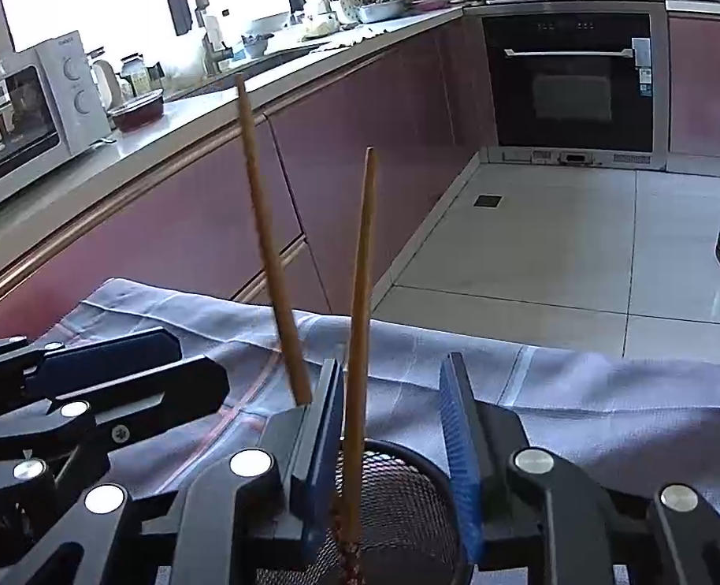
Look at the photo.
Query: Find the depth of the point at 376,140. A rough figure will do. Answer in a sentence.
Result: Looking through the camera, the point at 376,140 is about 1.41m away.
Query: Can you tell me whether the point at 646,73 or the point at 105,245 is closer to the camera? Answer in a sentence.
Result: In this photo, of the point at 646,73 and the point at 105,245, the one closer to the camera is the point at 105,245.
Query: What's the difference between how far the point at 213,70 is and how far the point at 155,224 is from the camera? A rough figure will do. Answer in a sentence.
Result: The offset in depth of the point at 213,70 relative to the point at 155,224 is 0.59m.
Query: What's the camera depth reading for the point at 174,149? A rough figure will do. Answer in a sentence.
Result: The camera is separated from the point at 174,149 by 0.80m.
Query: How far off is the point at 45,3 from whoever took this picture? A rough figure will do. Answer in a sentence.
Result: Along the camera's viewing axis, the point at 45,3 is 1.00m out.
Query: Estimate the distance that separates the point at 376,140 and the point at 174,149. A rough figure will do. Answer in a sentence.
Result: The straight-line distance between the point at 376,140 and the point at 174,149 is 0.75m.
